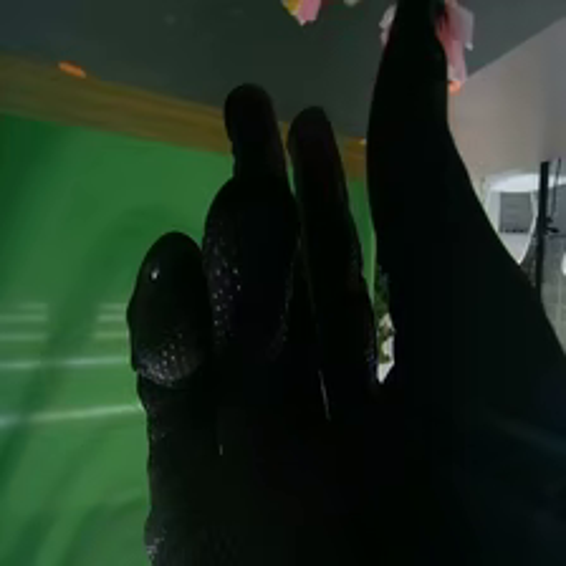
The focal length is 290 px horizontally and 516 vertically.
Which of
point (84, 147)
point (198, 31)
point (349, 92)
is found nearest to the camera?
point (198, 31)

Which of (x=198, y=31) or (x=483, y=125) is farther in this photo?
(x=483, y=125)

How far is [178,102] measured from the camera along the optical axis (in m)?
0.29

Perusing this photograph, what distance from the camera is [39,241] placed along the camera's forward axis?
365 millimetres

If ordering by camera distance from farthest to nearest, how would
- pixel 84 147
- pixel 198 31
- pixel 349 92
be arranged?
1. pixel 84 147
2. pixel 349 92
3. pixel 198 31

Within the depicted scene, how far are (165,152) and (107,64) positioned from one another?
0.17 m

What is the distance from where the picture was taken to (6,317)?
35.7cm

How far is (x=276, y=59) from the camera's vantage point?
22.1cm

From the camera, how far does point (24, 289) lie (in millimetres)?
363

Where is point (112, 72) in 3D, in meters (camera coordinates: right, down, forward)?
(-0.150, -0.102, 0.244)

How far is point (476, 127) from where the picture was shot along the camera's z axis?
11.73 inches

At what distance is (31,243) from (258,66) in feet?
1.11

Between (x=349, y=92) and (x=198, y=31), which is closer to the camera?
(x=198, y=31)

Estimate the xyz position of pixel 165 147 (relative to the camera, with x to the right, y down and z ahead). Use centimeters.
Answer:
(-17.1, -10.7, 40.4)

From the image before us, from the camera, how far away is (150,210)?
412 millimetres

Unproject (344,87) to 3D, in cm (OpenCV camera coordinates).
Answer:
(5.2, -9.6, 25.1)

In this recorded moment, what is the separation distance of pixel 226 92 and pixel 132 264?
0.766ft

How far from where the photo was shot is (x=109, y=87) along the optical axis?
0.27 m

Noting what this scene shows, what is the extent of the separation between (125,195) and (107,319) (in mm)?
102

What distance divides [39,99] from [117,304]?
0.17m

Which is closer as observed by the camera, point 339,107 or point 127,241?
point 339,107

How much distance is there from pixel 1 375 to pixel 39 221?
0.392ft

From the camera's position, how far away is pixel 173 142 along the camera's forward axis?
381 mm
